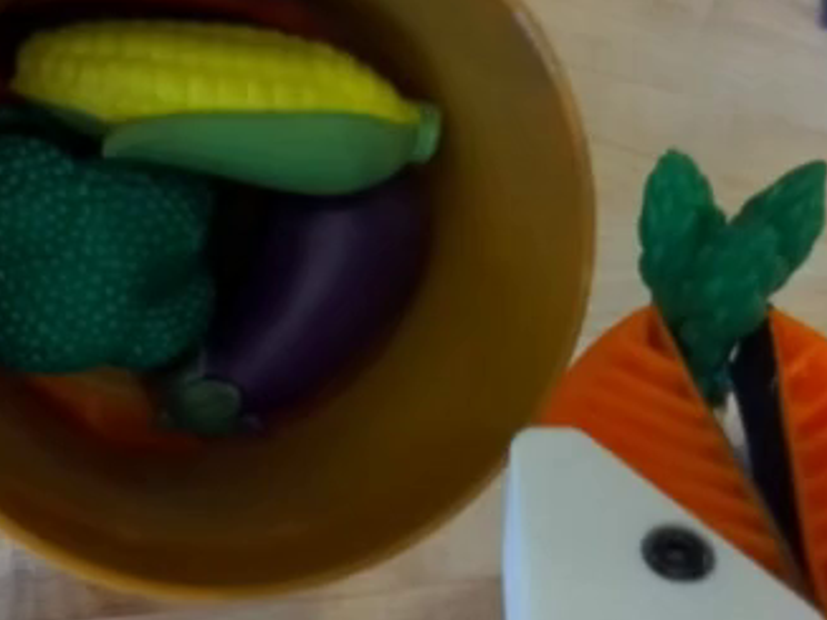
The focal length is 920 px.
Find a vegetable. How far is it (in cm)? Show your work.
Position in the image: (335, 272)
Edge pixels: (247, 276), (365, 350)
Apparent size = √((365 - 247)² + (350 - 276)²) = 139 px
Actual size ≈ 3.8 cm
Depth = focal length · actual size / apparent size = 920 · 3.8 / 139 = 25.2 cm
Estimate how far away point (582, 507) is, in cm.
11.8
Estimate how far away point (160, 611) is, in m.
0.277
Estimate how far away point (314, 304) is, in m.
0.248
